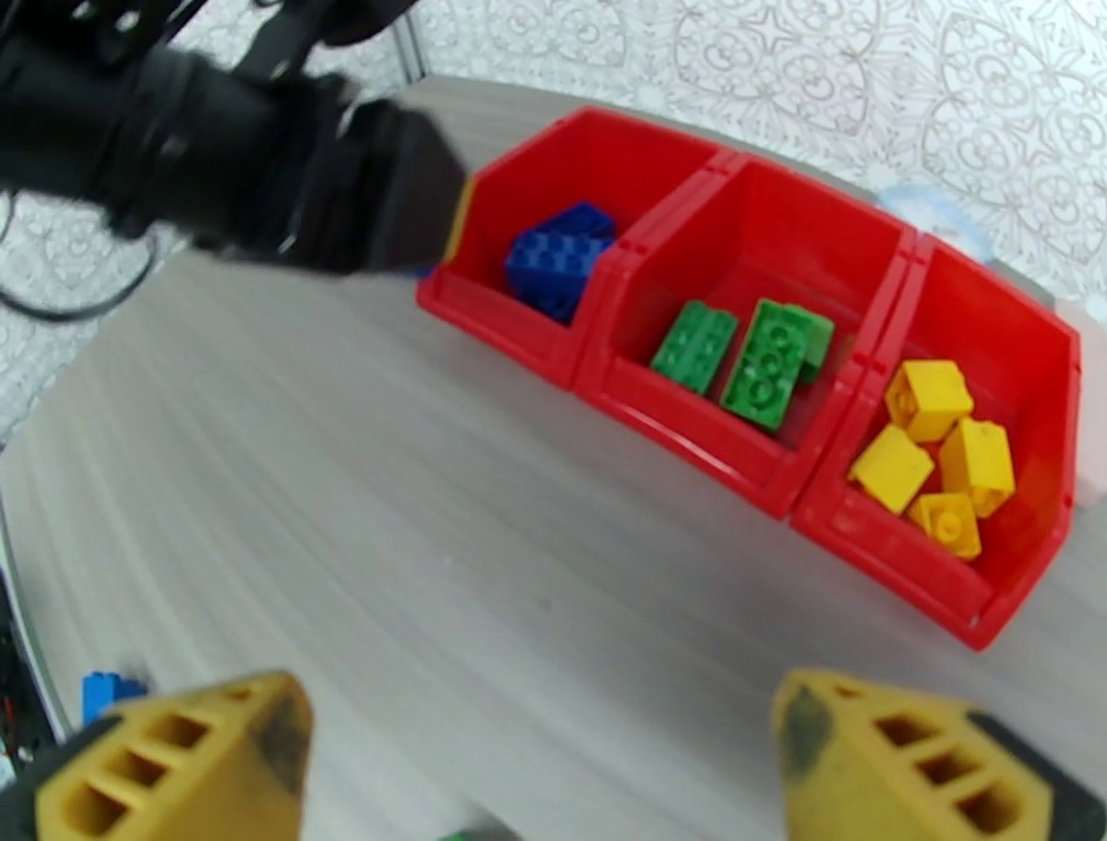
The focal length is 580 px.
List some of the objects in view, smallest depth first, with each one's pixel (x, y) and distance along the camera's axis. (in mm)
yellow toy brick: [949, 520], 222 mm
yellow toy brick: [974, 461], 225 mm
yellow toy brick: [891, 470], 230 mm
red plastic bin: [1021, 364], 246 mm
yellow toy brick: [926, 399], 249 mm
green toy brick: [760, 387], 274 mm
green toy brick: [692, 353], 297 mm
green toy brick: [821, 329], 300 mm
blue toy brick: [538, 263], 315 mm
blue toy brick: [561, 309], 328 mm
red plastic bin: [757, 227], 332 mm
blue toy brick: [586, 219], 365 mm
red plastic bin: [628, 168], 368 mm

